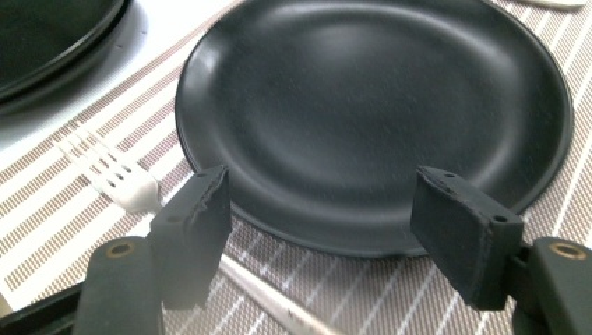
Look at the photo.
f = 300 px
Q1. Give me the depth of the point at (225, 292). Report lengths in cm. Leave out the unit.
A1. 14.1

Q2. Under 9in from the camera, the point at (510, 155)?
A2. yes

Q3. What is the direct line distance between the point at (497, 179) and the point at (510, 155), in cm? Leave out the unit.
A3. 1.6

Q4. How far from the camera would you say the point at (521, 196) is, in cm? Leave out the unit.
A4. 12.7

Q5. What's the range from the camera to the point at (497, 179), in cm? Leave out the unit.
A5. 14.1

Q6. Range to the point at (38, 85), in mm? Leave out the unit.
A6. 186

